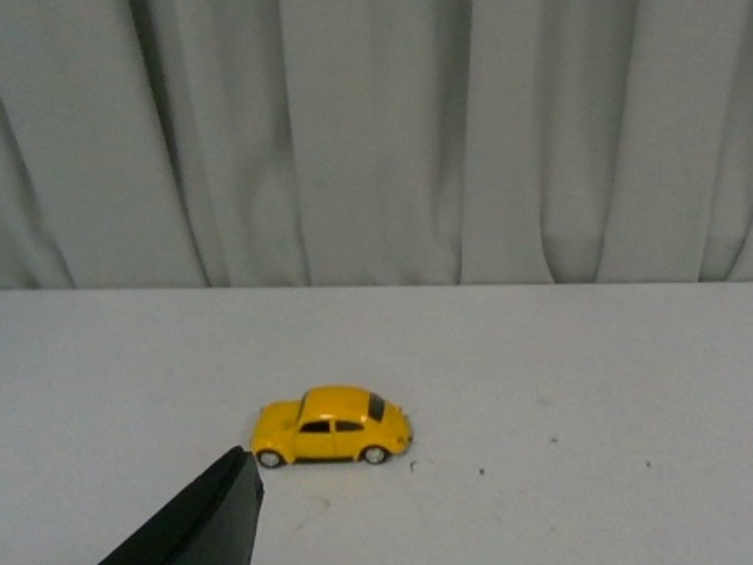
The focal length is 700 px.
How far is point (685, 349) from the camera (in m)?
0.596
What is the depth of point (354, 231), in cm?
60.7
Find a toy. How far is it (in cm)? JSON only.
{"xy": [340, 422], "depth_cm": 43.0}
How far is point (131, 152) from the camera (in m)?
0.576
